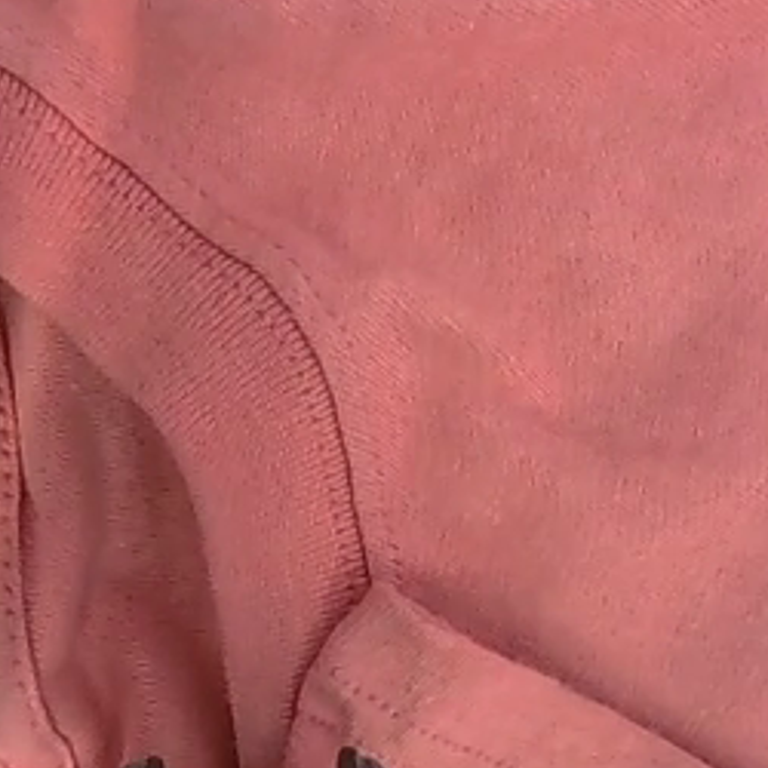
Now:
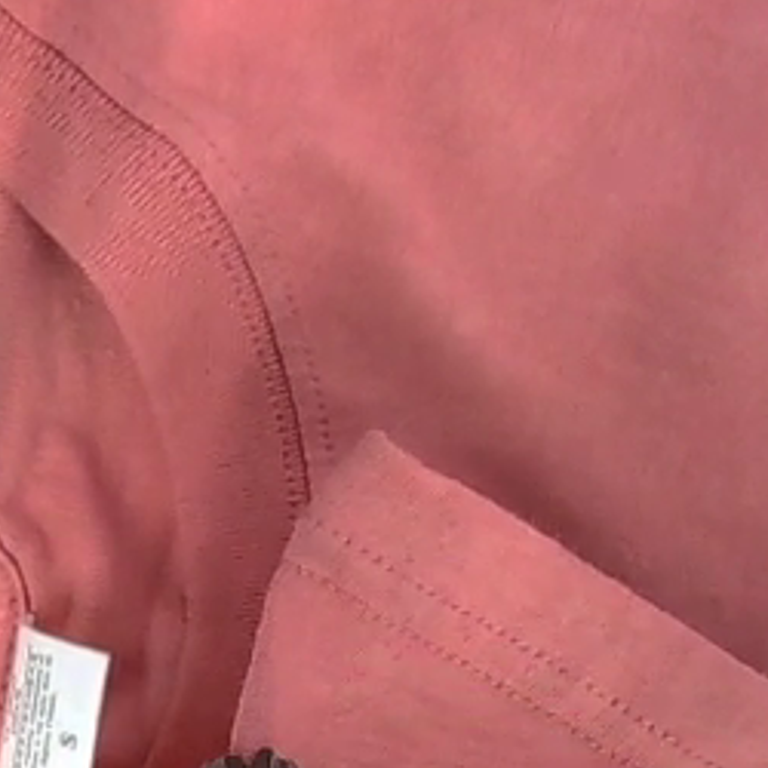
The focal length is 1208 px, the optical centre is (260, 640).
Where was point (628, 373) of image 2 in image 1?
[750, 545]
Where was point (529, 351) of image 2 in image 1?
[644, 519]
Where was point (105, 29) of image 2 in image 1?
[181, 135]
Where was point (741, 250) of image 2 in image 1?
out of view
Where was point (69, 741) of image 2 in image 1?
out of view
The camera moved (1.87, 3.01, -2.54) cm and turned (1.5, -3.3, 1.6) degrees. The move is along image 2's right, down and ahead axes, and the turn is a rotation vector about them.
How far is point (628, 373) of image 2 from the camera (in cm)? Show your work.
Same point in image 1: (750, 545)
Lens distortion: small
With the camera's turn undone = (750, 545) rotated by (-1.5, 3.3, -1.6) degrees = (830, 560)
Shift in x = 830 - 628 = 202 px
Pixels from centre = 830 - 260 = 570 px
Depth = (focal length * move right - pixels from centre * move ahead) / shift = (1208 * 1.87 - 570 * (-2.54)) / 202 = (2258.96 - (-1447.8)) / 202 = 3706.76 / 202 = 18.4 cm
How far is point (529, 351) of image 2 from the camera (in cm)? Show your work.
Same point in image 1: (644, 519)
Lens distortion: small
With the camera's turn undone = (644, 519) rotated by (-1.5, 3.3, -1.6) degrees = (718, 537)
Shift in x = 718 - 529 = 189 px
Pixels from centre = 718 - 260 = 458 px
Depth = (focal length * move right - pixels from centre * move ahead) / shift = (1208 * 1.87 - 458 * (-2.54)) / 189 = (2258.96 - (-1163.32)) / 189 = 3422.28 / 189 = 18.1 cm
